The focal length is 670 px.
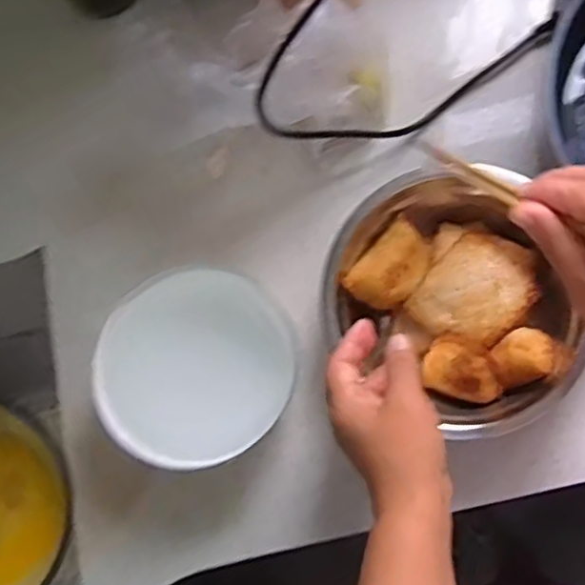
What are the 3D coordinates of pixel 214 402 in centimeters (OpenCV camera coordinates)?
(-5.3, 8.3, 53.5)

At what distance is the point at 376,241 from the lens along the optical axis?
554 mm

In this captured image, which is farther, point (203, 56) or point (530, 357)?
point (203, 56)

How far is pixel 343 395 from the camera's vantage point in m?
0.438

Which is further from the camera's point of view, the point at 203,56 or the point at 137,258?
the point at 137,258

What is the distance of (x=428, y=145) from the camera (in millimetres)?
608

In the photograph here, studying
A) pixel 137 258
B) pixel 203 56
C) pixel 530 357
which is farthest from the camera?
pixel 137 258

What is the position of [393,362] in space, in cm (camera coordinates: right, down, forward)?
(6.9, 4.5, 43.3)

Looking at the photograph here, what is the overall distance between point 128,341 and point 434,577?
27.9cm

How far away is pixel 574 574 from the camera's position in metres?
1.149

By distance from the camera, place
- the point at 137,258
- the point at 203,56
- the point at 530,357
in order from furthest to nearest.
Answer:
the point at 137,258
the point at 203,56
the point at 530,357

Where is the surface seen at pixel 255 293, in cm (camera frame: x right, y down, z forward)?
(-2.3, 0.1, 53.6)

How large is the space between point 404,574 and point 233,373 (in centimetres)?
22.0

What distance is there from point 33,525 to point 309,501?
0.214 m

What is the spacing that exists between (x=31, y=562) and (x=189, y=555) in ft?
0.383

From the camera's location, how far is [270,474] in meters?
0.587

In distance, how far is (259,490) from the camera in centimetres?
58.9

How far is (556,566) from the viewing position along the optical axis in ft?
3.824

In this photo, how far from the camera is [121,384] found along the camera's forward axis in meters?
0.529

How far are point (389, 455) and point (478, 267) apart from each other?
8.32 inches

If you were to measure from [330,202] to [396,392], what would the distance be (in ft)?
0.803

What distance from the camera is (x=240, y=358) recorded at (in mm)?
538
